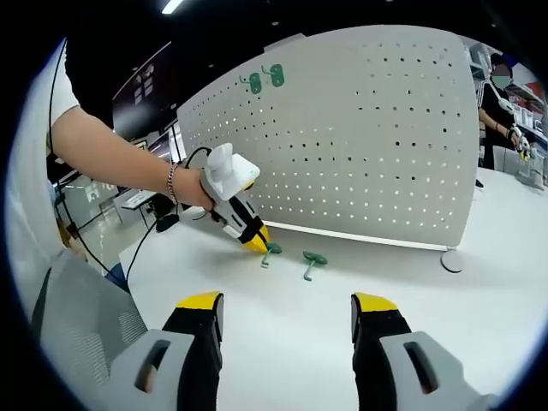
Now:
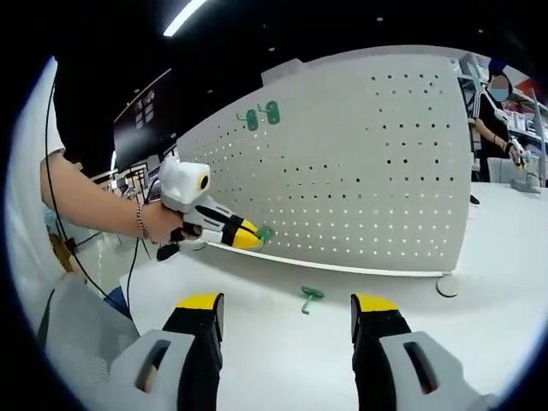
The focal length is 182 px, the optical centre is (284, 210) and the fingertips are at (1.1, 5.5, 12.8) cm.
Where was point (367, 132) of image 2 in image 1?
[372, 96]
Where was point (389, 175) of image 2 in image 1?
[395, 140]
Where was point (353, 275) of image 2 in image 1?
[357, 243]
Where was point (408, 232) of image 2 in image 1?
[414, 200]
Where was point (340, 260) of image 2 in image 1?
[344, 227]
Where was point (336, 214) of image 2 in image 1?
[339, 178]
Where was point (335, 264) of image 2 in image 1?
[338, 230]
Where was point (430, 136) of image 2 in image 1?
[438, 105]
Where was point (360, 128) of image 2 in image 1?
[364, 94]
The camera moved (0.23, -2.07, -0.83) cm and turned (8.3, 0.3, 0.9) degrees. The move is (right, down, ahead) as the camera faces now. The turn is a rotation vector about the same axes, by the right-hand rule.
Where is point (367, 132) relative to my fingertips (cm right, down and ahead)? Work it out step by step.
In image 1: (372, 96)
Lens distortion: too large to triangulate
Estimated depth ≈ 22.8 cm
Right of the camera ≈ 12.2 cm
Down from the camera ≈ -11.5 cm
Offset = (right, down, depth) - fingertips = (12.2, -11.5, 22.8) - (1.1, 5.5, 12.8) = (11.1, -17.0, 10.0) cm
Between the fingers? no
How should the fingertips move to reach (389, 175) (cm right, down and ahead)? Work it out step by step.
In image 1: (395, 140)
Lens distortion: too large to triangulate
Estimated depth ≈ 23.4 cm
Right of the camera ≈ 15.6 cm
Down from the camera ≈ -5.3 cm
Offset = (right, down, depth) - fingertips = (15.6, -5.3, 23.4) - (1.1, 5.5, 12.8) = (14.5, -10.8, 10.6) cm
Between the fingers? no
